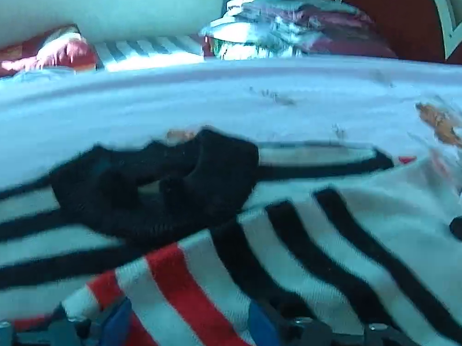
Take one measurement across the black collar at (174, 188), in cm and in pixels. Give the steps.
Physical size ~ 14.1 cm
Edge pixels: (61, 206), (257, 175)
Size in pixels = sqrt((257 - 61)**2 + (206 - 175)**2) = 198 px
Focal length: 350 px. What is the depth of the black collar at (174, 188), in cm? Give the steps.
Depth = focal length * physical size / size in pixels = 350 * 14.1 / 198 = 24.9 cm
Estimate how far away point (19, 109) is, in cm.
33.5
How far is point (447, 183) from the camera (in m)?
0.24
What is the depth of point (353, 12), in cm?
97.8
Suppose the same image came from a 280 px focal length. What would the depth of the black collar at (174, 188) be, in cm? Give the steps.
Depth = focal length * physical size / size in pixels = 280 * 14.1 / 198 = 19.9 cm
